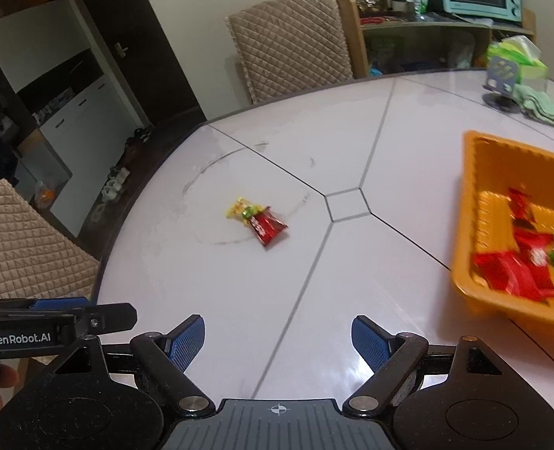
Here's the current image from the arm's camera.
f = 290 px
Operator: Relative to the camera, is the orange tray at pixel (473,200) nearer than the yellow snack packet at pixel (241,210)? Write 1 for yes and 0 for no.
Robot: 1
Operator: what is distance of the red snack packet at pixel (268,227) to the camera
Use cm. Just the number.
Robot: 32.9
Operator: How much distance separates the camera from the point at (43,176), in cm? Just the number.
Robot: 172.9
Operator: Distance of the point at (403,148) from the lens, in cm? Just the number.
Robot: 38.1
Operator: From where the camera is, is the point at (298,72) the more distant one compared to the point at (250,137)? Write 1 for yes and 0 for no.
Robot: 1
